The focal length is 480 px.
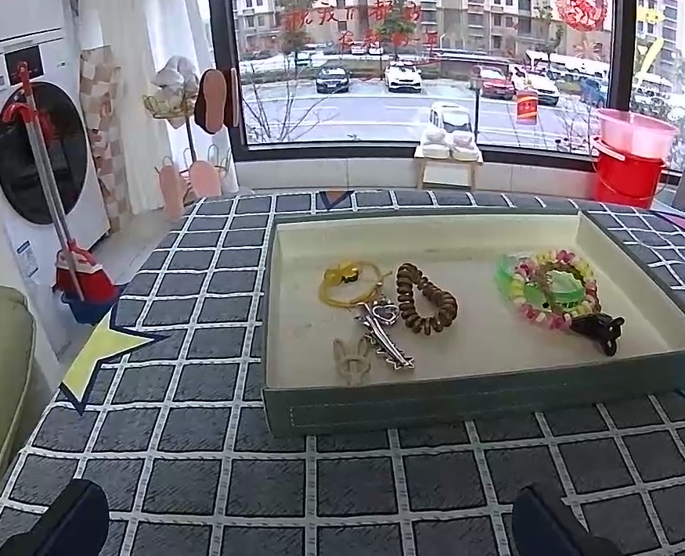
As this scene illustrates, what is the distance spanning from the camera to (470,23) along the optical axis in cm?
183.3

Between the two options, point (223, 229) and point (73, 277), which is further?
point (73, 277)

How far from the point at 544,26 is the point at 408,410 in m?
2.14

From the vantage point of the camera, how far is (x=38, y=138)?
1.02 metres

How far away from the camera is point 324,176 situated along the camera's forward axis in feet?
7.00

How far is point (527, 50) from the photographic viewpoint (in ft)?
6.10

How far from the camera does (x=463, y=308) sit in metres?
0.34

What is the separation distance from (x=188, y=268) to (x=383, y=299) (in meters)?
0.18

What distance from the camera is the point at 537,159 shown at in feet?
6.58

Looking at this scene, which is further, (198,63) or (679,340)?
(198,63)

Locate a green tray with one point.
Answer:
[460, 410]

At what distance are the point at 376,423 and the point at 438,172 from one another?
183.2cm

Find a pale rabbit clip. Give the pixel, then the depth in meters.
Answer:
[355, 363], 0.288 meters

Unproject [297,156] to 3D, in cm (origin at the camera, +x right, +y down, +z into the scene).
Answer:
(-19.5, -54.9, 211.0)

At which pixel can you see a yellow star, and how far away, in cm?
(104, 351), 31.0 cm

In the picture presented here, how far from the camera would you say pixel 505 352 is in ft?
0.96

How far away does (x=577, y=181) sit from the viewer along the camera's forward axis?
2014 millimetres

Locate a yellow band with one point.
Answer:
[343,285]

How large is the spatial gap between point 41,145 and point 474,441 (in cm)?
123.3

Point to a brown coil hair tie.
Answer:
(429,300)

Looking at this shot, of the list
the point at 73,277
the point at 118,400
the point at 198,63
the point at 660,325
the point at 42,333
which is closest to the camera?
the point at 118,400

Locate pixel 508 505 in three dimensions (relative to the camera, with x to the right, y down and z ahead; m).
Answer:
(0.081, 0.105, 0.200)
